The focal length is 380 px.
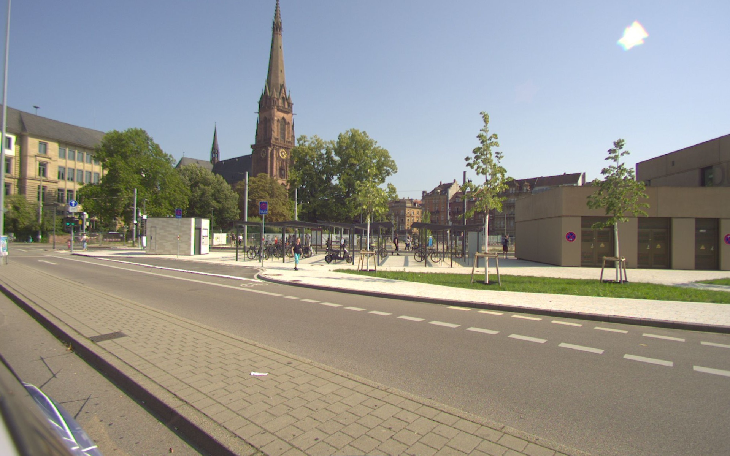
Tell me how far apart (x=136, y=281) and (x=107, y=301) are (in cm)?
581

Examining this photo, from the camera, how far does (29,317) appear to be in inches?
260

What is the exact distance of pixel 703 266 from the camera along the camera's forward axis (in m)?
21.2

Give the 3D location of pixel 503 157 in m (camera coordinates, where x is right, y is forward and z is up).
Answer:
(5.02, 13.24, 2.35)

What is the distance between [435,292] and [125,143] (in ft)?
240

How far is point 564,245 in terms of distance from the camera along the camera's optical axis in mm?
21654

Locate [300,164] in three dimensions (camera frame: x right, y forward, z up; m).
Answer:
(-10.86, 70.74, 11.33)

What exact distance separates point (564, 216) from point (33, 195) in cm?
8715

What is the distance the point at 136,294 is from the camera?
31.1 ft

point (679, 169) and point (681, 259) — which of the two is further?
point (679, 169)

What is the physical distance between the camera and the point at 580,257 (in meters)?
21.5

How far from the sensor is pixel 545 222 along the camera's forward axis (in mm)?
24287

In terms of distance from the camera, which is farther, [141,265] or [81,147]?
[81,147]

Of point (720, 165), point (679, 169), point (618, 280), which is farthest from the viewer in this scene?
point (679, 169)

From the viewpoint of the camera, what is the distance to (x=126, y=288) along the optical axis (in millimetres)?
10623

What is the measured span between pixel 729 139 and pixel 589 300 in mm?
20085

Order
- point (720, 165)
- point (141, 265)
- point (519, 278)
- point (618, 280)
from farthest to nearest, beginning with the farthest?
point (720, 165)
point (141, 265)
point (519, 278)
point (618, 280)

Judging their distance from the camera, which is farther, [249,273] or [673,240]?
[673,240]

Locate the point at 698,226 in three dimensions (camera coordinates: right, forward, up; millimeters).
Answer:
(18974, 21234, 6)

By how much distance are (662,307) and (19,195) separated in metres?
92.6

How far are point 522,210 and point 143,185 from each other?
65594 millimetres

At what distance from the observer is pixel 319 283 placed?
1203 centimetres

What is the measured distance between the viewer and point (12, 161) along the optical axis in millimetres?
68711
